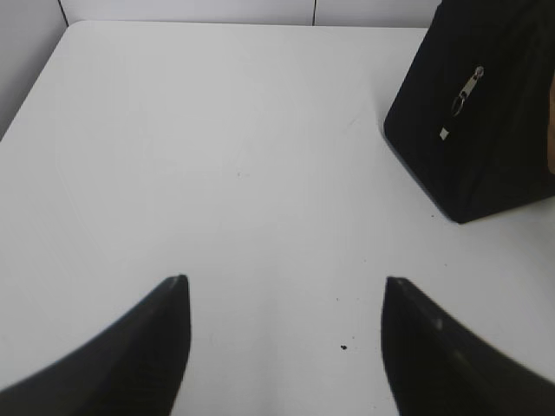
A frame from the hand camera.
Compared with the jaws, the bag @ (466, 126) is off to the right.
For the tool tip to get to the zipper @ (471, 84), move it 166 mm to the right, 27 mm up and 286 mm forward.
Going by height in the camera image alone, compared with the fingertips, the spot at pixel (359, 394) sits lower.
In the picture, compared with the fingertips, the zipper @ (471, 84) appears higher.
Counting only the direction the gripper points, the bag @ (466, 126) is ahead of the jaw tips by 284 mm.
